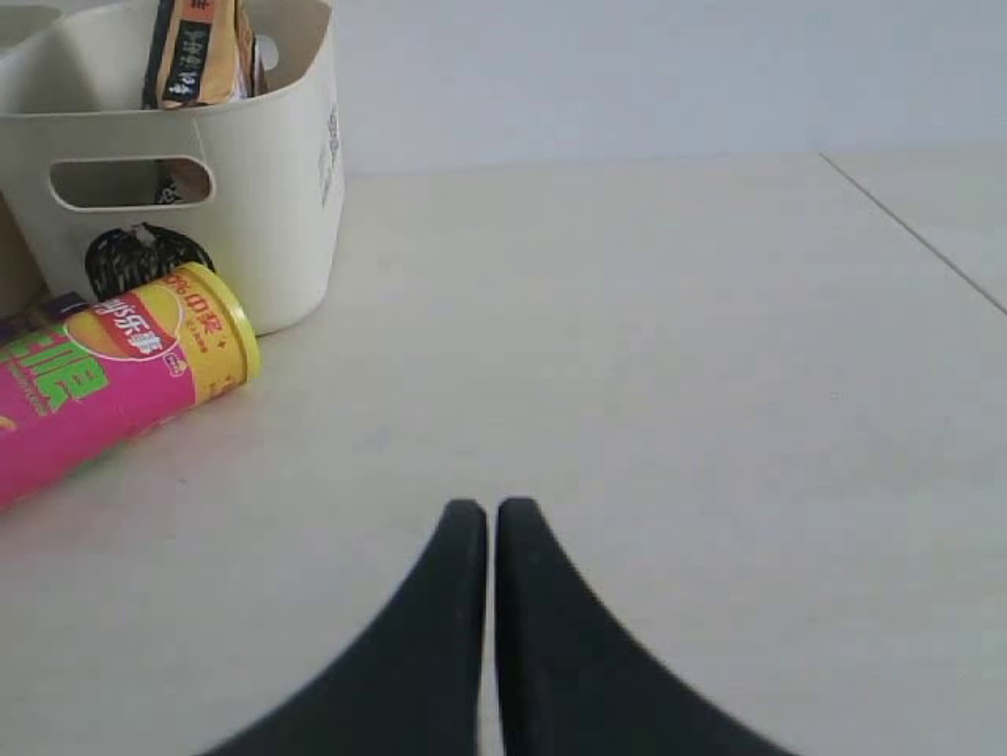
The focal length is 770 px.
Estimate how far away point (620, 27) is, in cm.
60.7
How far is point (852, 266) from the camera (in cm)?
52.1
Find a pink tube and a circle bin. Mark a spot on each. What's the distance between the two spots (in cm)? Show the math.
Pink tube: pixel (110, 386), depth ≈ 35.5 cm
Circle bin: pixel (301, 189), depth ≈ 43.7 cm
Offset in the image plane ≈ 12.4 cm
Depth offset = 43.7 − 35.5 = 8.2 cm
Distance = √(offset in the image plane² + depth offset²) = √(12.4² + 8.2²) = 14.9 cm
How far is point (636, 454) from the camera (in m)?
0.380
